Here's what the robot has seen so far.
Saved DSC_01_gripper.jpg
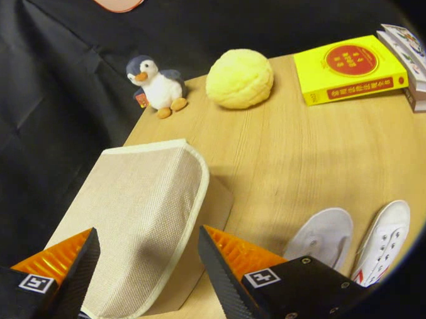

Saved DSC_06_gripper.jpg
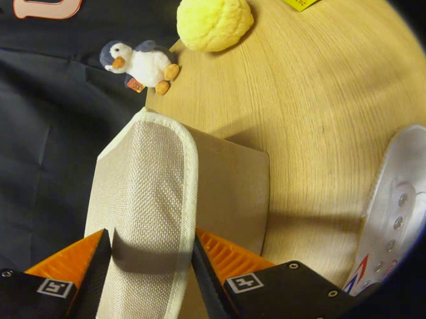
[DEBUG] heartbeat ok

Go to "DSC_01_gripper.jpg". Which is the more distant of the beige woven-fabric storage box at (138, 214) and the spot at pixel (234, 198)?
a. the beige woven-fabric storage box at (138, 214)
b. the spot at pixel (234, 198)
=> b.
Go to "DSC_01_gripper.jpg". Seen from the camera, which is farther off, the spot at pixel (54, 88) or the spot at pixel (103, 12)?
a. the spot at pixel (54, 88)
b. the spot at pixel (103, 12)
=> a.
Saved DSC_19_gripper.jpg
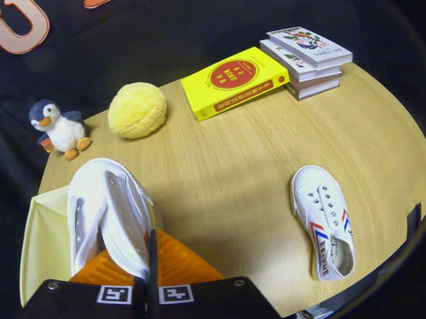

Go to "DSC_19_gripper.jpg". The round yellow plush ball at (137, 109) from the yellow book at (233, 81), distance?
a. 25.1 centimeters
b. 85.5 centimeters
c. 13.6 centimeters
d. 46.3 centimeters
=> a.
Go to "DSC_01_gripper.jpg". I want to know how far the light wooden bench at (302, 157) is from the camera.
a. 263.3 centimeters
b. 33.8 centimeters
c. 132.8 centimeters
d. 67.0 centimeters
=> b.
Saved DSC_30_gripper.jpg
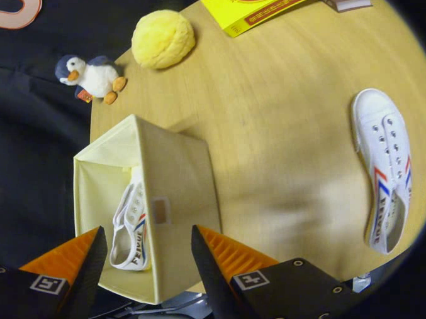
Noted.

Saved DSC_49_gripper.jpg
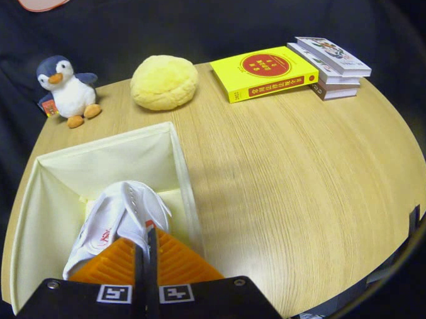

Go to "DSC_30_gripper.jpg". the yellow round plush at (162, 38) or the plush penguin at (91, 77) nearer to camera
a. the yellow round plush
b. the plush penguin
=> a.
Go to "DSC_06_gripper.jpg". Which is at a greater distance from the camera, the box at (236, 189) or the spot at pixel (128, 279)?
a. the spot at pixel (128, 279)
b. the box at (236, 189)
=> b.
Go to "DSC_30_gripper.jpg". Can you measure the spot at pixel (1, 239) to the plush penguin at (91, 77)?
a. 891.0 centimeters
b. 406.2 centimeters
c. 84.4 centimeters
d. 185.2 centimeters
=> c.
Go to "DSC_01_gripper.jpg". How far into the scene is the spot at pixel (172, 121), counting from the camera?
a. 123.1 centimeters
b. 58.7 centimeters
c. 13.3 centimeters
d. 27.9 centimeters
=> b.
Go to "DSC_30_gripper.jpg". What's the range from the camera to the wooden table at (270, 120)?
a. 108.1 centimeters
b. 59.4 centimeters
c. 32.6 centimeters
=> c.
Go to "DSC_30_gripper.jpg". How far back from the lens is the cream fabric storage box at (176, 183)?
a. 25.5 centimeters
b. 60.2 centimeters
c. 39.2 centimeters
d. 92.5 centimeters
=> a.
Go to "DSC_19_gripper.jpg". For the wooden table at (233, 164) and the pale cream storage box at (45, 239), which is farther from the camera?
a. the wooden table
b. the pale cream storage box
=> a.
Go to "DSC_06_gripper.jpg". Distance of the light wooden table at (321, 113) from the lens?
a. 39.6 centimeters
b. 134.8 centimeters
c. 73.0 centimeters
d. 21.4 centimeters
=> d.
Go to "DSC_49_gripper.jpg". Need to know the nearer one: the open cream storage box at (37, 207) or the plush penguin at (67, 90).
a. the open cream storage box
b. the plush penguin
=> a.
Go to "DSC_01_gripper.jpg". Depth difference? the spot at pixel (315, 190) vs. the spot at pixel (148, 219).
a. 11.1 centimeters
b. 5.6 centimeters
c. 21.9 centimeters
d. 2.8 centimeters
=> a.
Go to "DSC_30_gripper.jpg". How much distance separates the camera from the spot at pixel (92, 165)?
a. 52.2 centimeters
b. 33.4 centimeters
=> b.
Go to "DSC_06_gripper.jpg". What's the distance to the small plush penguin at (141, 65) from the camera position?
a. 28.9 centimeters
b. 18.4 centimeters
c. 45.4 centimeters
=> c.
